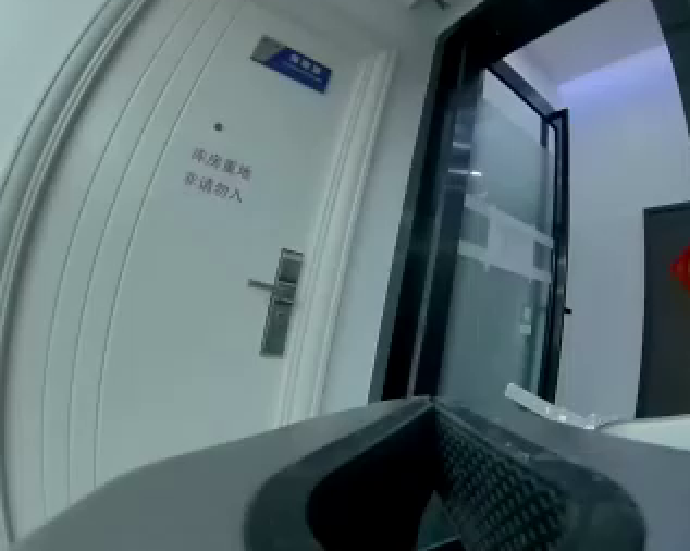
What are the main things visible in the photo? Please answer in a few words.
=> Doors, a sign, walls, dark gripper parts
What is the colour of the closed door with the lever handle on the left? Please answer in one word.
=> White
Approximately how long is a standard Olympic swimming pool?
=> A standard Olympic swimming pool is 50 metres long.
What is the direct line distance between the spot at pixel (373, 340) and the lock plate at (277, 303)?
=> 0.355 metres
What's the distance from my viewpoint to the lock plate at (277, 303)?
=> 1.040 metres
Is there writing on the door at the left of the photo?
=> Yes, there is writing on the door at the left.
